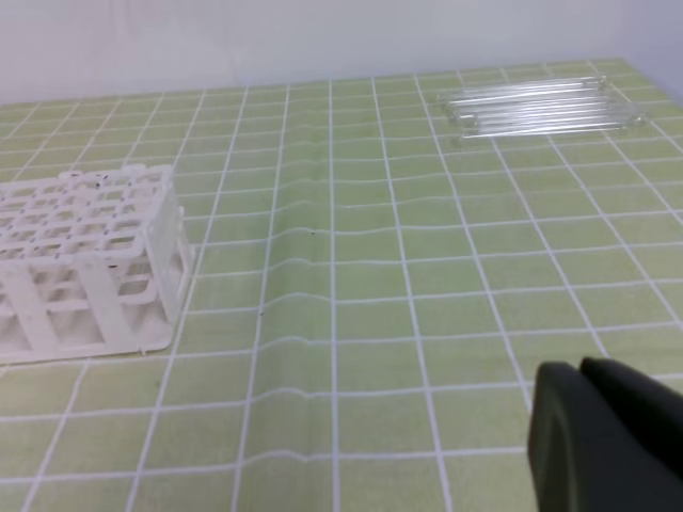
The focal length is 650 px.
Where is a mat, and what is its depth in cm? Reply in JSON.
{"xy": [534, 107], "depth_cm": 62.9}
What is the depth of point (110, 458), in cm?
30.8
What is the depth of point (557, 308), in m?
0.376
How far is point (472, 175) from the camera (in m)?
0.522
